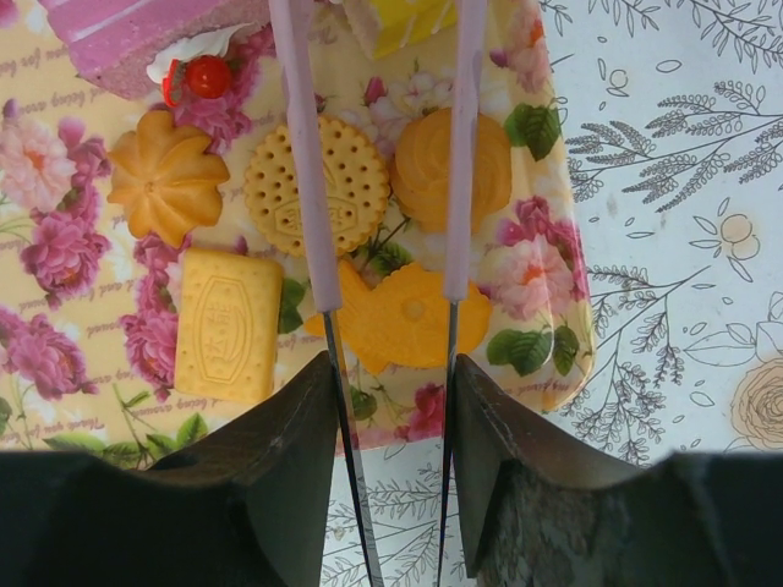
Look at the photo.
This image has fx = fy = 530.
Looking through the camera, how would the stamped rectangular biscuit near column 230, row 281 have to move, left/right, up/down and forward/back, to end up at the pink cake slice near column 115, row 33? Give it in inches.
Answer: 0.9 inches to the left, then 2.8 inches up, then 1.3 inches back.
Is the stamped rectangular biscuit near column 230, row 281 too wide for the robot's fingers, which open to 0.6 inches?
Answer: Yep.
